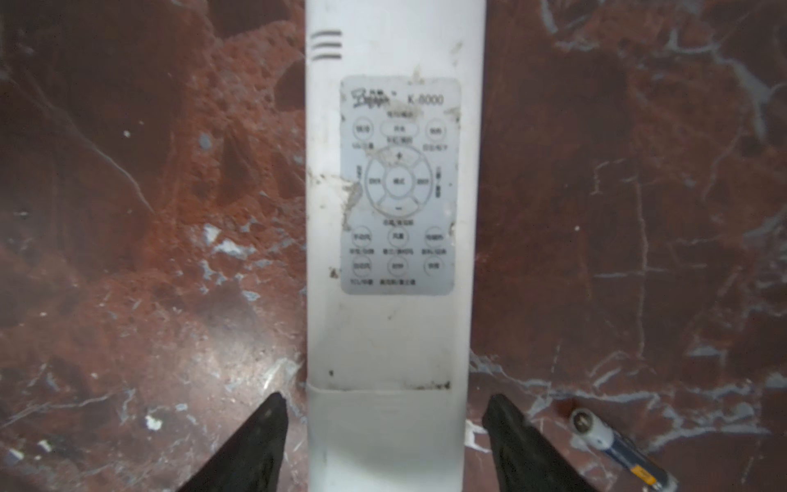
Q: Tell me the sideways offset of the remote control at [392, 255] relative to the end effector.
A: 0.4 cm right, approximately.
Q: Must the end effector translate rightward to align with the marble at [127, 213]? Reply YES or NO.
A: NO.
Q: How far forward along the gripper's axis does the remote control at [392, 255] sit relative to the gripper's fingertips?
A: 1.4 cm in the pointing direction.
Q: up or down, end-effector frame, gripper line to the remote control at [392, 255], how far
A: Target offset 4.7 cm up.
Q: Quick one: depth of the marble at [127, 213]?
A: Close to 10.0 cm.
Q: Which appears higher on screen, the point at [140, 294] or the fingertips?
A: The point at [140, 294] is higher in the 2D image.
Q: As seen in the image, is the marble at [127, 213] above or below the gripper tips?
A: In the image, the marble at [127, 213] is above the gripper tips.
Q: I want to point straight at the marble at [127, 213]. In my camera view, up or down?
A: Shift up.
